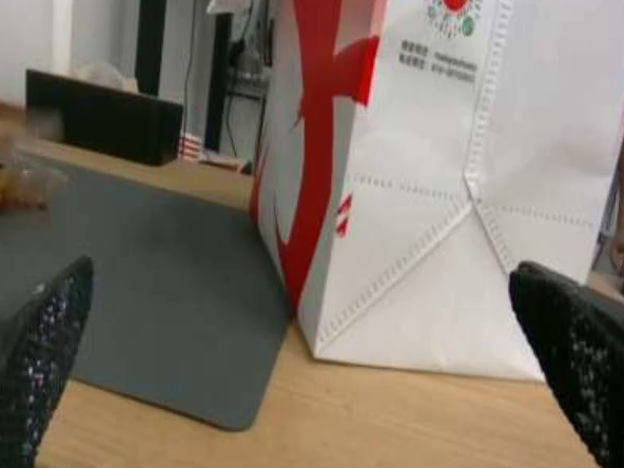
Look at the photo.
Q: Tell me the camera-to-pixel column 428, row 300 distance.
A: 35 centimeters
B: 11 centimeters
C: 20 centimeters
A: A
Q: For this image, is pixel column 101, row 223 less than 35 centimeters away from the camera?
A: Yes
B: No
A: B
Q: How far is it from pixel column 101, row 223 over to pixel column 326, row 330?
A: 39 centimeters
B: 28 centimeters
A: B
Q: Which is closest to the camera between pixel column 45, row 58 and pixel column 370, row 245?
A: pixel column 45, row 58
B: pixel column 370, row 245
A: B
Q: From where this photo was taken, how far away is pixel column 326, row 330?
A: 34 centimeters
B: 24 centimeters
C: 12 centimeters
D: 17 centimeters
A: A
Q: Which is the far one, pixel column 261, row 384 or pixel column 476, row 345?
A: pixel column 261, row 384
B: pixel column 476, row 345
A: B
